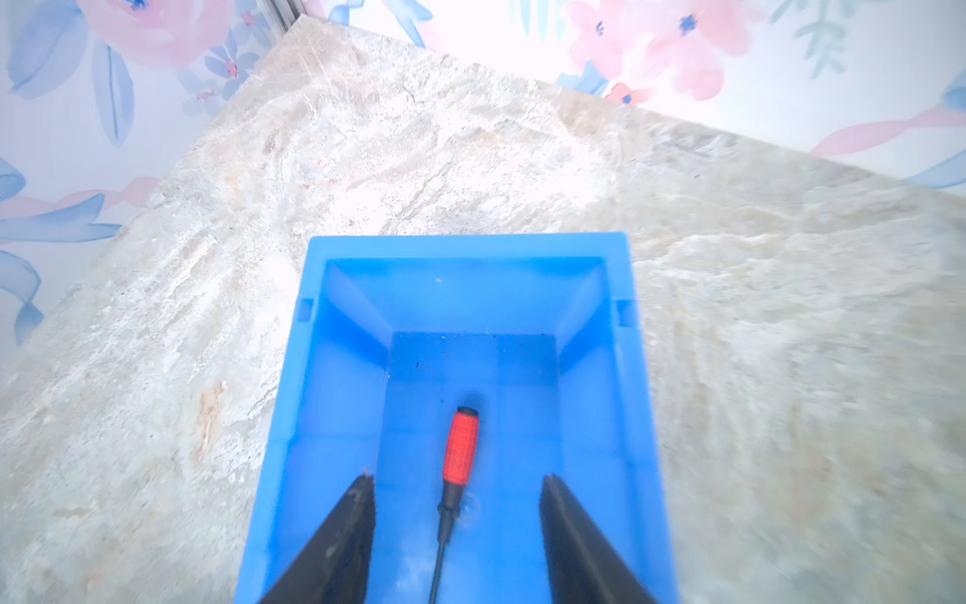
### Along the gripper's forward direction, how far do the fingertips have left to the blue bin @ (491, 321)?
About 14.2 cm along the axis.

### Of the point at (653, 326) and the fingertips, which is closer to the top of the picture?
The point at (653, 326) is closer to the top edge than the fingertips.

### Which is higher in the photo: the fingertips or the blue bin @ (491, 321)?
The blue bin @ (491, 321) is higher in the photo.

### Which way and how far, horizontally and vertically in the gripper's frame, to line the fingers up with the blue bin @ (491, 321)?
It's 2.2 cm right and 3.2 cm down.

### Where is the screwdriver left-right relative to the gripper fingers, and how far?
Maybe 0.3 cm right.

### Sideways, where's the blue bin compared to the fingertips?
I'd say 2.2 cm right.

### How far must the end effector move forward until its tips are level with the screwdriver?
Estimated 9.8 cm.

